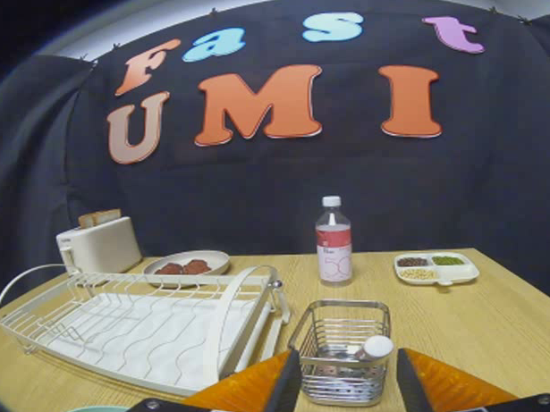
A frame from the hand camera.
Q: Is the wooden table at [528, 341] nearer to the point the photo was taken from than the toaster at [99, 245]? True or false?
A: True.
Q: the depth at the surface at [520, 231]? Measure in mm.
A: Roughly 589 mm.
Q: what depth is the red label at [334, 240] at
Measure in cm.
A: Roughly 48.2 cm.
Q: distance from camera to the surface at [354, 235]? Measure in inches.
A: Roughly 27.7 in.
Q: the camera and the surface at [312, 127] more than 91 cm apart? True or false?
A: False.
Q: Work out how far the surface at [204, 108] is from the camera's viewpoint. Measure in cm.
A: Roughly 75.8 cm.
